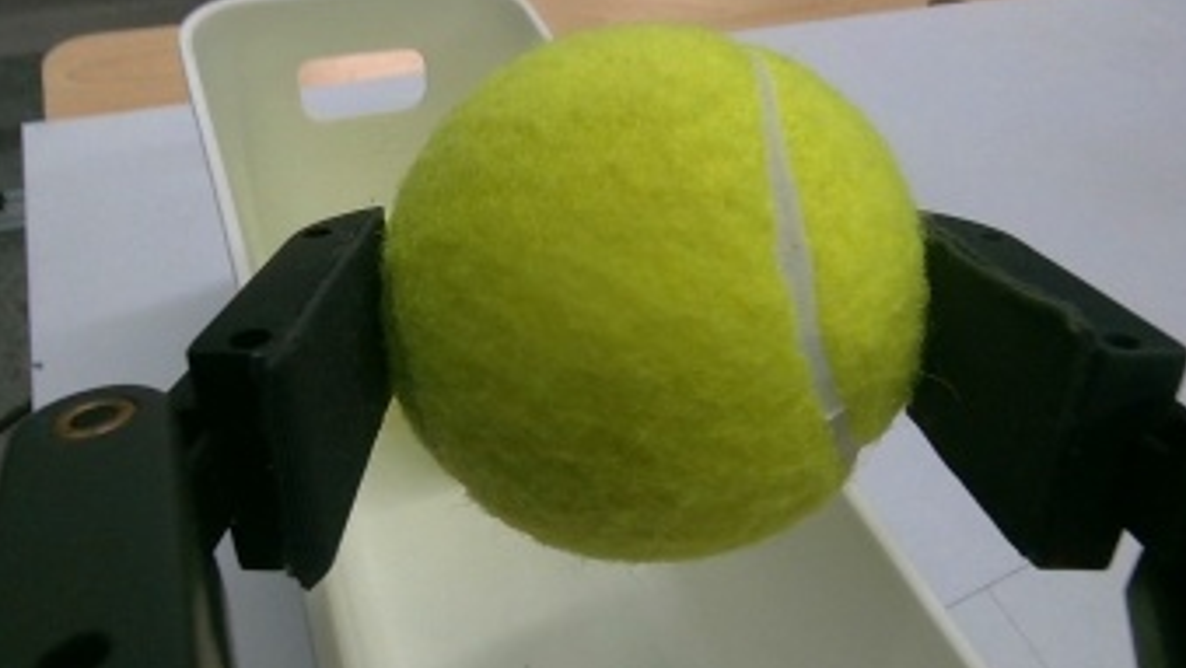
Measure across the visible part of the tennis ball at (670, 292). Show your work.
True size ≈ 6.7 cm
Opposite edges: (386, 292), (925, 292)
Size in the image = 925 − 386 = 539 px
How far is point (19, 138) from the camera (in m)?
1.251
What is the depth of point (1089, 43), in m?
0.480
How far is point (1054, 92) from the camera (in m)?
0.433
